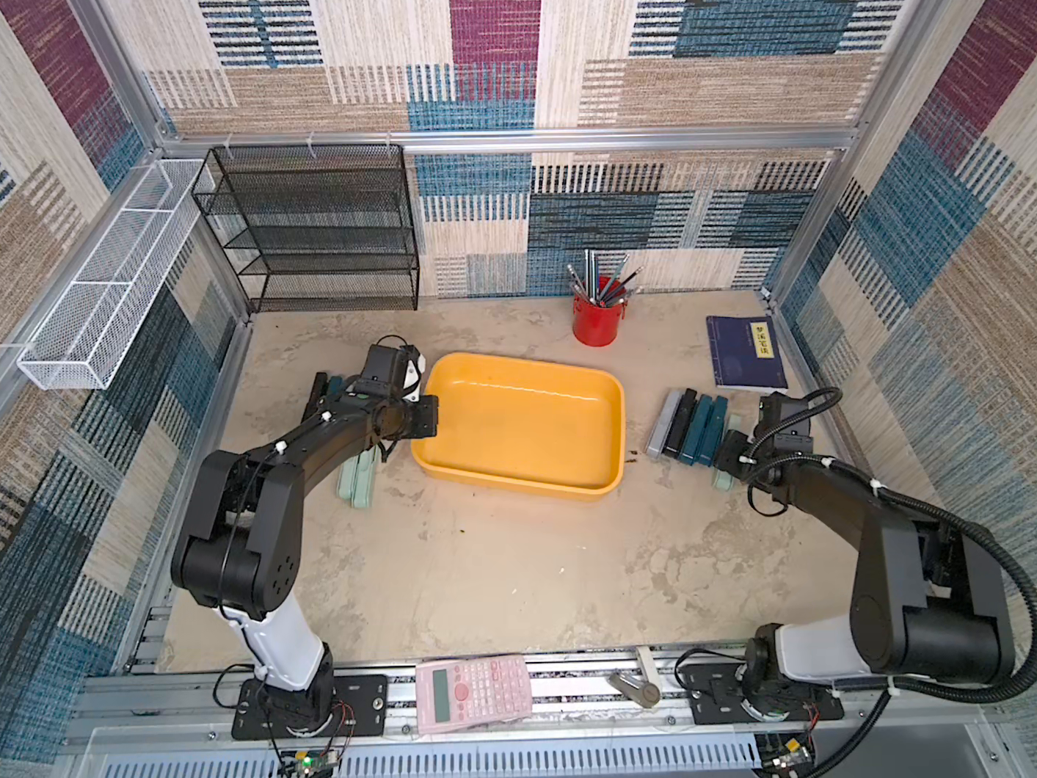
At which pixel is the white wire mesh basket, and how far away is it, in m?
(84, 333), 0.722 m
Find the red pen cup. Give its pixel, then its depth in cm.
(594, 324), 111.5 cm
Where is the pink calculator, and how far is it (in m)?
(461, 690), 0.751 m
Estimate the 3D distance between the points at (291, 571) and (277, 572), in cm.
3.0
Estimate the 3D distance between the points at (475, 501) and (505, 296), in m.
0.505
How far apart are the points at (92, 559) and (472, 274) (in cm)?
82.6
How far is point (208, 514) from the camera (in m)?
0.490
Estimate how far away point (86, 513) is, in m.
0.784
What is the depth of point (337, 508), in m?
0.928
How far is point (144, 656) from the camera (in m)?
0.814
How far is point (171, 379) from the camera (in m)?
0.996
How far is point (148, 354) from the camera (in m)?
0.928
